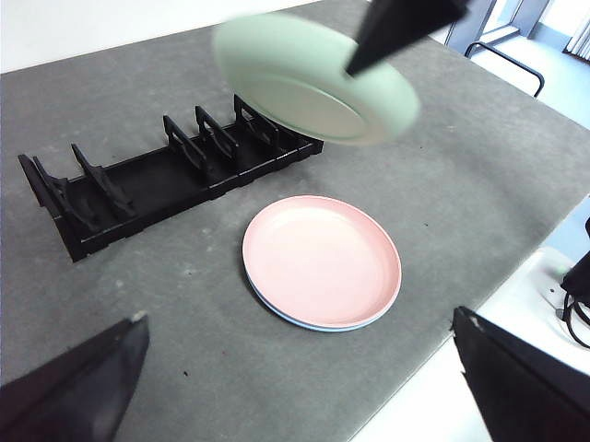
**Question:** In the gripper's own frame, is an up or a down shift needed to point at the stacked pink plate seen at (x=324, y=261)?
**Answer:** down

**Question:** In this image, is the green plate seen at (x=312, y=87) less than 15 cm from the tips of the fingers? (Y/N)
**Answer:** N

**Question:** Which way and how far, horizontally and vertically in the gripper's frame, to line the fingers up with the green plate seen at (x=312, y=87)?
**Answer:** right: 0.8 cm, then up: 5.3 cm

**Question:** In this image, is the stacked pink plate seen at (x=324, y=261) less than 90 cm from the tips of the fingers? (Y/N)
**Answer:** Y

